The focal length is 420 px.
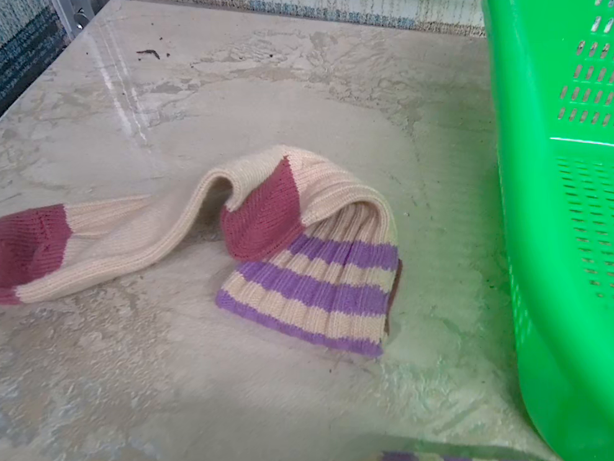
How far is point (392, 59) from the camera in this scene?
333 millimetres

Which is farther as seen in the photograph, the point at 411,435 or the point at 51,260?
the point at 51,260

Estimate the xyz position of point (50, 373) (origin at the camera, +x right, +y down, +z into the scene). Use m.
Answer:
(-0.100, 0.054, 0.180)

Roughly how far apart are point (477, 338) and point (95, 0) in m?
0.43

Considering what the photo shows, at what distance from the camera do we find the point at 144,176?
0.26 meters

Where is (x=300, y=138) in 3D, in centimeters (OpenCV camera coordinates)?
(-0.2, -5.3, 27.0)

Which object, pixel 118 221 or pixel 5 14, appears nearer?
pixel 118 221

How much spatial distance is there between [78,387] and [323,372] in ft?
0.31

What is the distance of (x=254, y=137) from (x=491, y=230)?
0.504 feet

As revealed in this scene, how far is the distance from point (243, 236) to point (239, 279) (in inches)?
0.76

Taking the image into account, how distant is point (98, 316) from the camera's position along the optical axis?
7.69 inches

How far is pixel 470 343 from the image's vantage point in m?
0.17

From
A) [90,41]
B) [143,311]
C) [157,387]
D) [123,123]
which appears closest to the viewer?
[157,387]

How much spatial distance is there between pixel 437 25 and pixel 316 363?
1.087 ft

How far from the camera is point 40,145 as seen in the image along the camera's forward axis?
0.908 ft

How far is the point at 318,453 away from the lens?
15.1 cm

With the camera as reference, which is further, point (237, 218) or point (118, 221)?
point (118, 221)

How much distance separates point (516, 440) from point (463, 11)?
34.7 cm

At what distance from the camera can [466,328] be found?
0.584 feet

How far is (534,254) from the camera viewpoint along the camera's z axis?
0.09 meters

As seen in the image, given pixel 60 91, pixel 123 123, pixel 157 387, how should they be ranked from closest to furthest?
pixel 157 387 < pixel 123 123 < pixel 60 91

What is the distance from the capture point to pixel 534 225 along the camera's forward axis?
90 millimetres

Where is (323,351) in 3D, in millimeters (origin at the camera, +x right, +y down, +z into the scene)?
(8, 49, 177)
